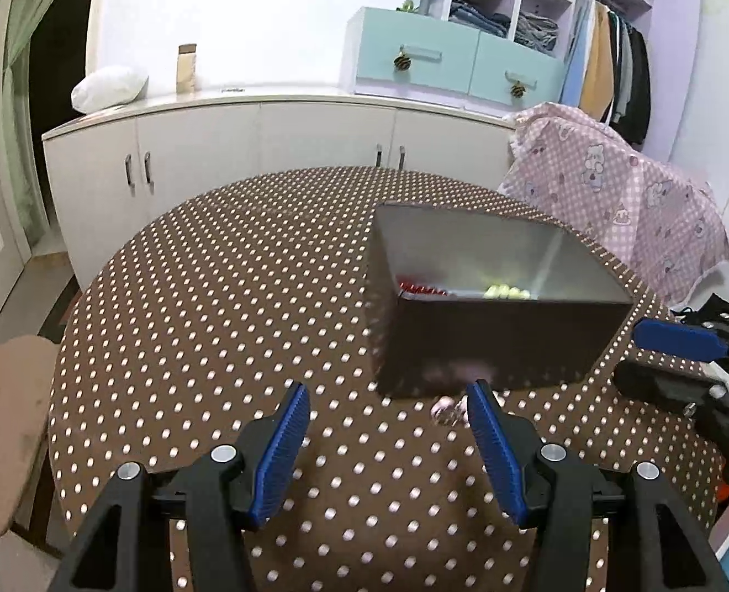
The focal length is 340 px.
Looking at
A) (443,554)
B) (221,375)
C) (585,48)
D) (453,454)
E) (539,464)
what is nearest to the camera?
(539,464)

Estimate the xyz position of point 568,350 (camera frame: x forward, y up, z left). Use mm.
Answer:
(159, -29, -110)

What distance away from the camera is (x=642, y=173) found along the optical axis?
570mm

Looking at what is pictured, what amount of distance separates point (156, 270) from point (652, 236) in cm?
105.9

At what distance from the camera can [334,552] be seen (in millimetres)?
104

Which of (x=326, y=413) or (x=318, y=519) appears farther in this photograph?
(x=326, y=413)

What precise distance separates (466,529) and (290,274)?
0.198 metres

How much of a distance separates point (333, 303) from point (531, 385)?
0.134 metres

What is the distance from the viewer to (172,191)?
2.834 feet

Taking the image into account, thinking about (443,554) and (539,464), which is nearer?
(539,464)

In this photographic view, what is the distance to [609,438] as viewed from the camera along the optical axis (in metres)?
0.150

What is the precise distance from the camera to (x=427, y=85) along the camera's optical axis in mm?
902

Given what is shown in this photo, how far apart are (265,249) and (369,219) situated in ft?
0.366

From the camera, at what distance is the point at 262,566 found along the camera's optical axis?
95mm

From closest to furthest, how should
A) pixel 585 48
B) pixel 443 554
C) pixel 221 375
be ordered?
pixel 443 554 → pixel 221 375 → pixel 585 48

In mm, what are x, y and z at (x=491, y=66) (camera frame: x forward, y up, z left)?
(871, 752, -396)

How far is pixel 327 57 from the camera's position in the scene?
1.070 meters

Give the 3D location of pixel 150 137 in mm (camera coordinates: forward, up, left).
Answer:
(750, 445, 613)

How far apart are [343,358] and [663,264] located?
3.556ft

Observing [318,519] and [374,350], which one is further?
[374,350]

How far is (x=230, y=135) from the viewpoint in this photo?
0.812 meters

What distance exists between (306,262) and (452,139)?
861 mm

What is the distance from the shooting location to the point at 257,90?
879 mm
